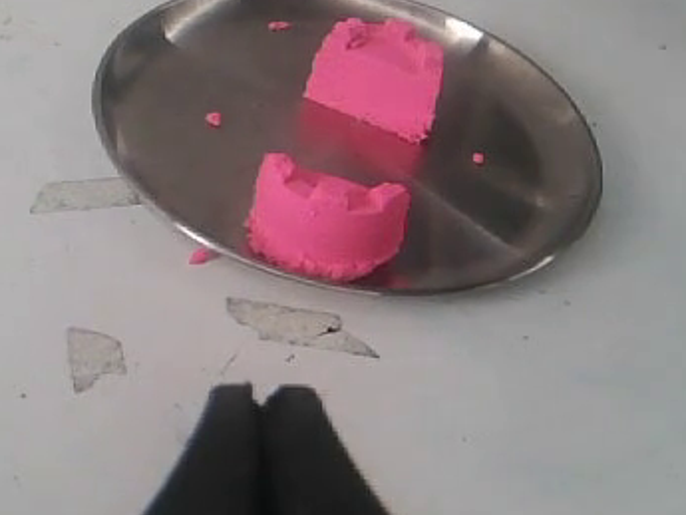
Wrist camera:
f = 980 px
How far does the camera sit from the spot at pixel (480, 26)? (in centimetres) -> 58.3
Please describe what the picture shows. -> The picture shows two pieces of crumbly pink moulded material on a shiny metal plate, which rests on a worn white surface with a dark gripper in the foreground.
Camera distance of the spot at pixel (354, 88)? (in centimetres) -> 49.6
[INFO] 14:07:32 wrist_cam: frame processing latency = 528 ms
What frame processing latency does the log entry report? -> The log entry reports a frame processing latency of 528 ms.
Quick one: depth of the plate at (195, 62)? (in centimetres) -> 52.9
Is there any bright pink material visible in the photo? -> Yes, there is.
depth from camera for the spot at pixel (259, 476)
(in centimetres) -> 9.4
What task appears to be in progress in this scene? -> Handling or dividing moulded pink material.
